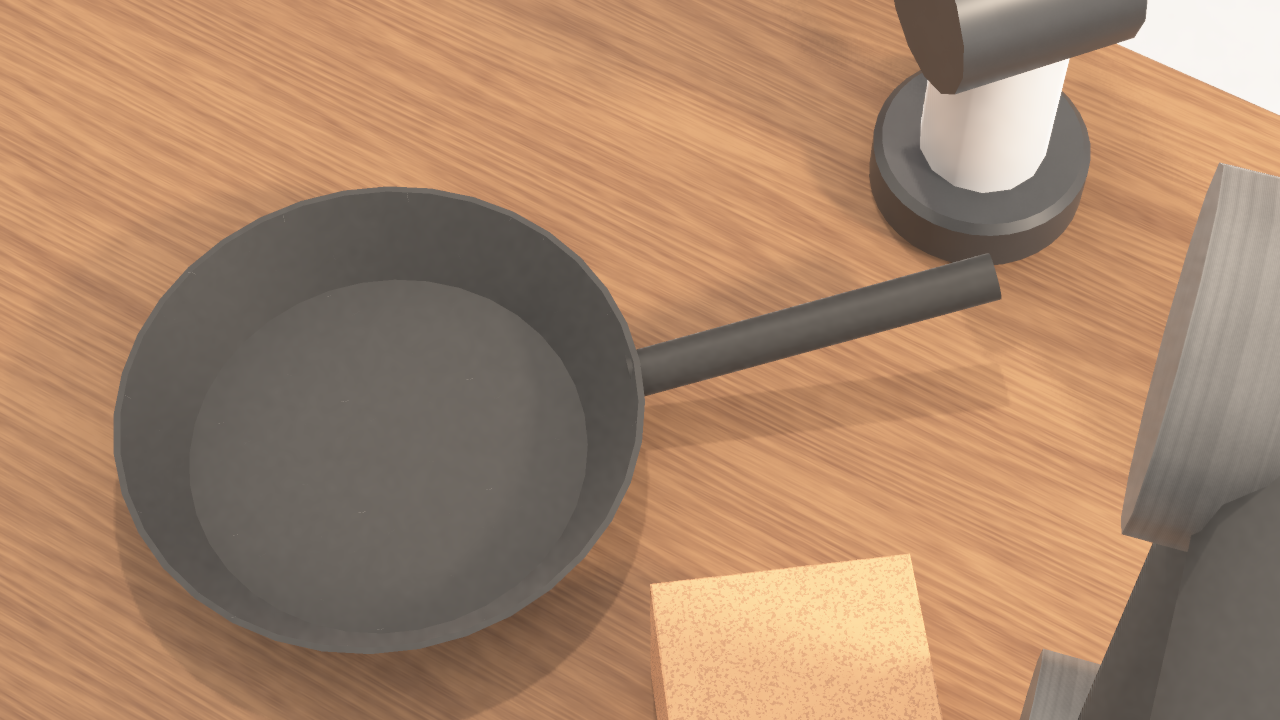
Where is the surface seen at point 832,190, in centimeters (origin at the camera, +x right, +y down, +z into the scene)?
(9.6, -8.4, 117.5)

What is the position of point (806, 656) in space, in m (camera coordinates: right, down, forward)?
(0.067, 0.119, 0.947)

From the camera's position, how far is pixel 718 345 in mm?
1072

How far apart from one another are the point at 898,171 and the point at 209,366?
1.124 feet

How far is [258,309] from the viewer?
1130 millimetres

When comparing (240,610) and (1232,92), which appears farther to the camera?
(1232,92)

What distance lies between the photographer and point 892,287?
1.068 metres

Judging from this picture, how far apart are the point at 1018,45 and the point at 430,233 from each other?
0.299 meters

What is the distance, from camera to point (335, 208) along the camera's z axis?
1.123 m

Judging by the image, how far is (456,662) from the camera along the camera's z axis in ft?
3.448

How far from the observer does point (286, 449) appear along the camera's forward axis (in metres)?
1.100

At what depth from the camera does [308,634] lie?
1.026m

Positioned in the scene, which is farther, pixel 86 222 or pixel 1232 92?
pixel 1232 92

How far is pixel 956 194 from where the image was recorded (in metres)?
1.131

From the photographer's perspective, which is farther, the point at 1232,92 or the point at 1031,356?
the point at 1232,92

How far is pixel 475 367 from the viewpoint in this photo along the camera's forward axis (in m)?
1.121

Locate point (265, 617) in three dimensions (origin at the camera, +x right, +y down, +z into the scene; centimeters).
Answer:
(-16.4, 11.3, 103.4)

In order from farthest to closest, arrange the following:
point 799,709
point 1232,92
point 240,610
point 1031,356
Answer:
1. point 1232,92
2. point 1031,356
3. point 240,610
4. point 799,709

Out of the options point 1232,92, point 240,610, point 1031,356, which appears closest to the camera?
point 240,610

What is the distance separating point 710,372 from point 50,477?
31.2cm

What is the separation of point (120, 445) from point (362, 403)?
0.118 meters

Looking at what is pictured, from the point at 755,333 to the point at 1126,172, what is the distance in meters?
0.234

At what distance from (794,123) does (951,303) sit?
172 millimetres
